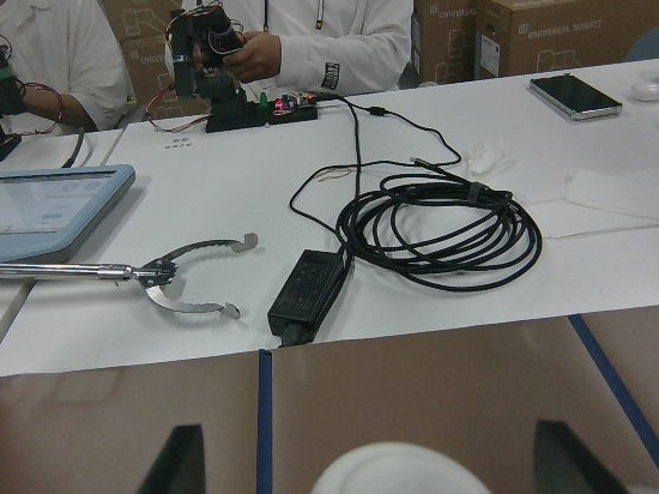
> Give me the difference in range between pixel (x=338, y=30) and pixel (x=127, y=451), the first being farther. (in meters)
0.879
> What's the 3D distance pixel (x=338, y=30) to pixel (x=131, y=386)? (in meters)
1.039
> What's the camera's distance to pixel (x=131, y=386)? (in meters)
0.417
> I need the actual distance from pixel (x=240, y=456) to pixel (x=67, y=360), not the on-screen one. (in meters)
0.281
> So how far away from us is pixel (x=596, y=380) in this picture? (in meters)
0.379
> distance from camera to pixel (x=198, y=339)? (in meters)
0.559
